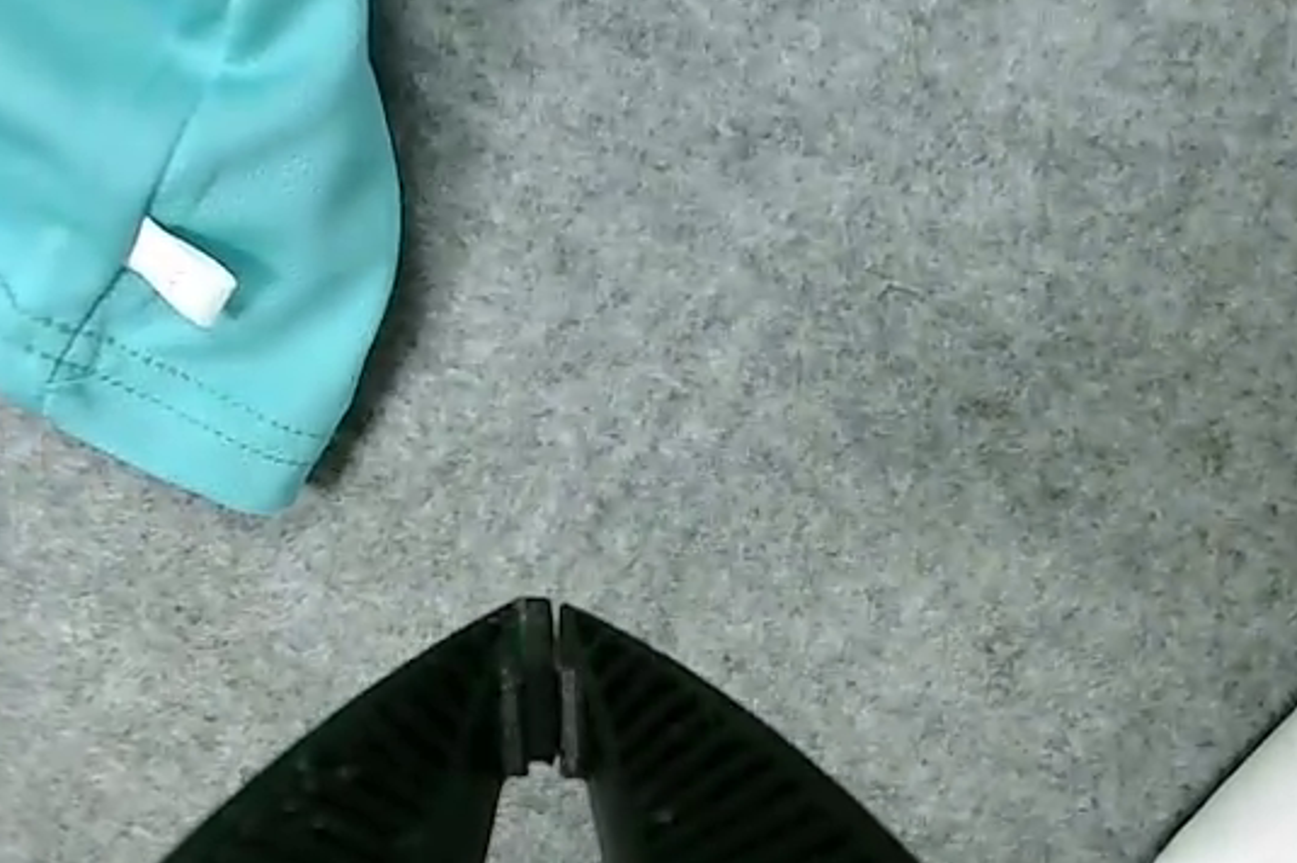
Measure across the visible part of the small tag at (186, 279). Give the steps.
True span ≈ 1.7 cm
Edges: (135, 247), (225, 304)
Span in the image = √((225 − 135)² + (304 − 247)²) = 107 px
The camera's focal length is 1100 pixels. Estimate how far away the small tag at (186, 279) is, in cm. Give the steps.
Depth = focal length × true span / span in the image = 1100 × 1.7 / 107 = 17.5 cm
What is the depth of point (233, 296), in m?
0.19
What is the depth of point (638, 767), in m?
0.10
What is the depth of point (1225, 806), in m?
0.24
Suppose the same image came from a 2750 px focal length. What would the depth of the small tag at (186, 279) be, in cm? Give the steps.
Depth = focal length × true span / span in the image = 2750 × 1.7 / 107 = 43.7 cm
